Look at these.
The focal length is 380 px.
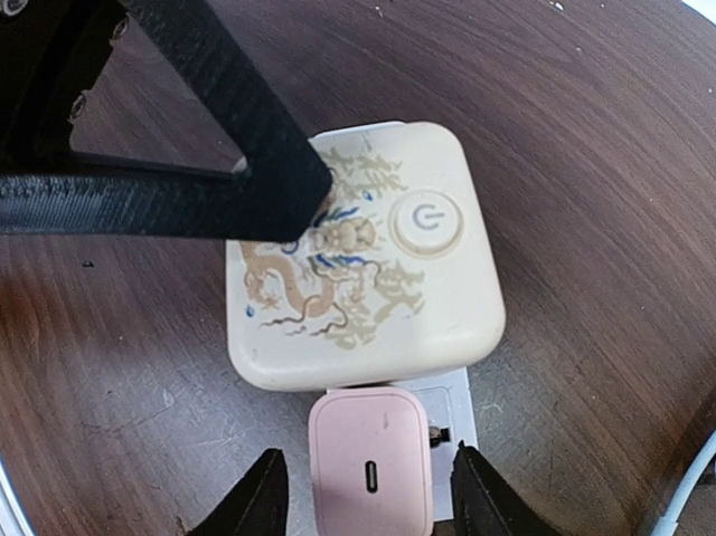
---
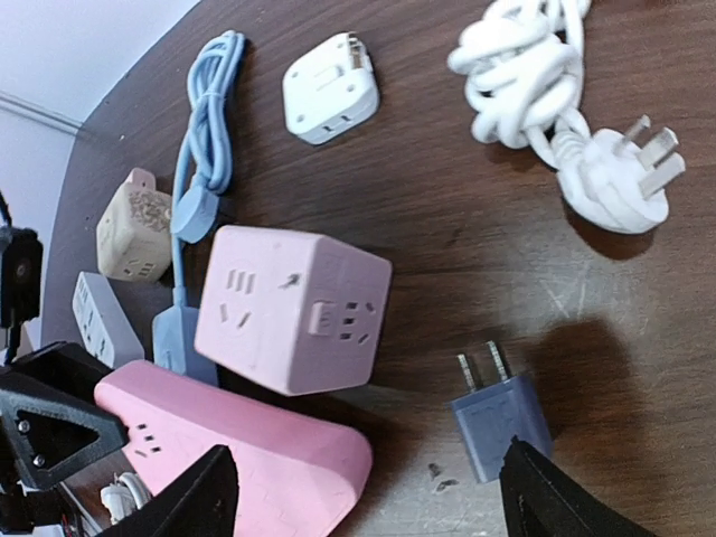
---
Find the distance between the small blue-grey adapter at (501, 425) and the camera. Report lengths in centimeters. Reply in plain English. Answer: The small blue-grey adapter at (501, 425) sits about 11.5 cm away.
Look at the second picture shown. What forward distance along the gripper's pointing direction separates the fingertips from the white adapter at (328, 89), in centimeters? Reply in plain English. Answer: Close to 16.4 cm.
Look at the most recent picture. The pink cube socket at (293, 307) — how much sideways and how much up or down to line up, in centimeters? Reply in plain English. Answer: The move is 2.6 cm left and 2.2 cm up.
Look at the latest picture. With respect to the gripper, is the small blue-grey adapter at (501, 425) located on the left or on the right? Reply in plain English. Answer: For the small blue-grey adapter at (501, 425), it's right.
